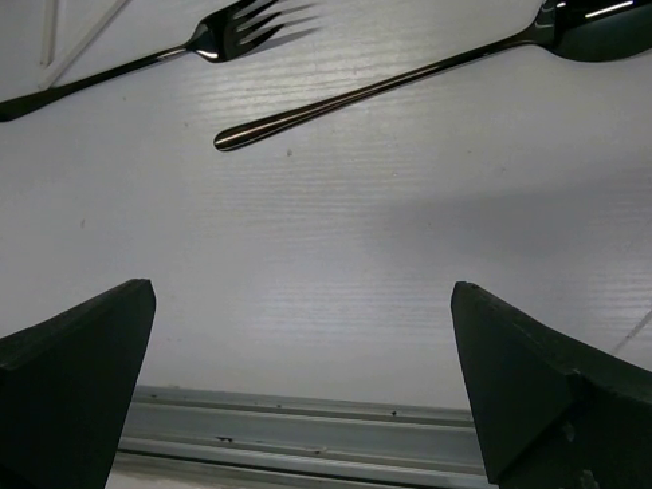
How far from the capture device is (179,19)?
10.15 inches

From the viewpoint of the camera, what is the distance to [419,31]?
0.728ft

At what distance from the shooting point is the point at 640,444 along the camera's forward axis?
6.3 centimetres

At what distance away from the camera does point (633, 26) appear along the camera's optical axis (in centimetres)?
18.1

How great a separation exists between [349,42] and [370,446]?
0.719 ft

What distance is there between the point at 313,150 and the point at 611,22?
0.435ft

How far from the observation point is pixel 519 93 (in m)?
0.216

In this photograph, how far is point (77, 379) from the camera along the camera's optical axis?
0.106 meters

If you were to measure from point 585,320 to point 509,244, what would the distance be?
4.7cm

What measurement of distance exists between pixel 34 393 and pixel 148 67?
0.221 meters

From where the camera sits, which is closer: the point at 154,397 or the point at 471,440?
the point at 471,440

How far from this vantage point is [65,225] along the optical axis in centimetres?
32.2

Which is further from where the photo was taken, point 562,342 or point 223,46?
point 223,46

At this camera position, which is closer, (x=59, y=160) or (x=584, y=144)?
(x=584, y=144)

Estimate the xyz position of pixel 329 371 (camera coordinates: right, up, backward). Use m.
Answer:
(0.002, -0.069, -0.287)

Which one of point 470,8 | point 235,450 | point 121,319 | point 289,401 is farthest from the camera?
point 235,450

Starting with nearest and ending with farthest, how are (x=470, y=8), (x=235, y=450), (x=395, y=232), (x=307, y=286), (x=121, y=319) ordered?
(x=121, y=319), (x=470, y=8), (x=395, y=232), (x=307, y=286), (x=235, y=450)

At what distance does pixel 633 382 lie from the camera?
79 millimetres

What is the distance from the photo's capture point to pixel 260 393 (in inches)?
12.12

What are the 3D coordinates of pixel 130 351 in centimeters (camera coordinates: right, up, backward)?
(-5.0, -2.7, -13.4)

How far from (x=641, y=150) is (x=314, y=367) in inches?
7.35

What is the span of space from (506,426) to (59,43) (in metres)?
0.297

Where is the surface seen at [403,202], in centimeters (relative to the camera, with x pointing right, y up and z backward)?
(3.6, 2.0, -24.6)
